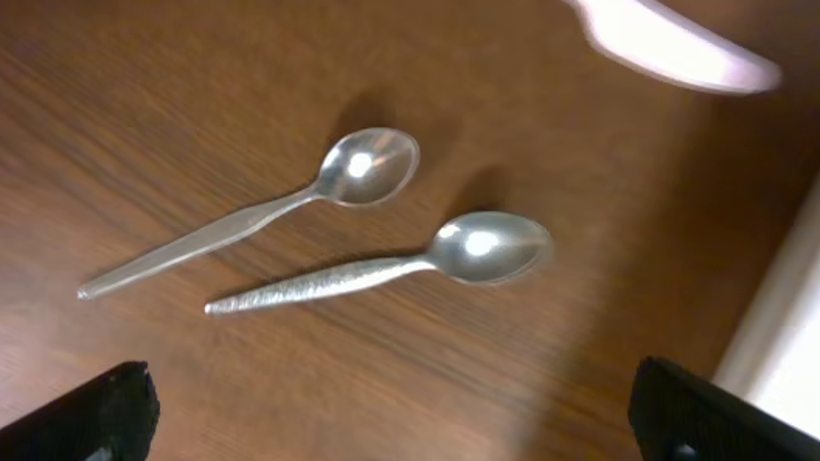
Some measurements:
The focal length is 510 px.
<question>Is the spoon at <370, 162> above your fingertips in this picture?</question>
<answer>yes</answer>
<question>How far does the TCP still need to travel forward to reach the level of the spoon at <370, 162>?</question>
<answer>4.3 in</answer>
